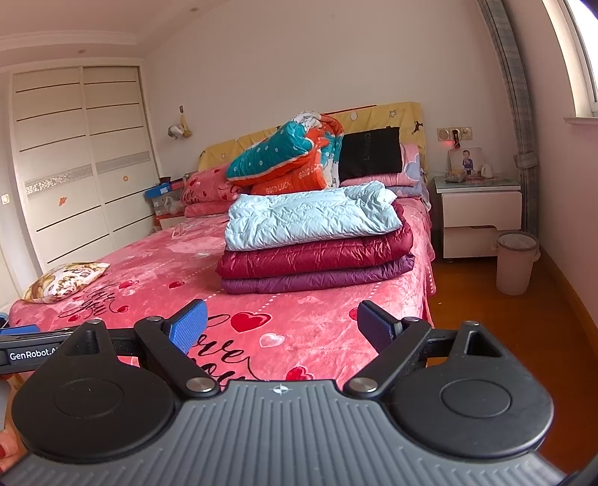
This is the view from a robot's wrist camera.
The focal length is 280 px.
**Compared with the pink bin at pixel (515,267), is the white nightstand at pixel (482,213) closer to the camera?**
No

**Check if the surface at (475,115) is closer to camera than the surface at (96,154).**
Yes

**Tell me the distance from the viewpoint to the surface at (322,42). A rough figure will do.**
1.7 metres

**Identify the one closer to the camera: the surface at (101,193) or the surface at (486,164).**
The surface at (486,164)

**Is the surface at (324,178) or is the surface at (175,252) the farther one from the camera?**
The surface at (324,178)

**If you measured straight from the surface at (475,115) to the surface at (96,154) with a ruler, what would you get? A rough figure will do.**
3.2 metres

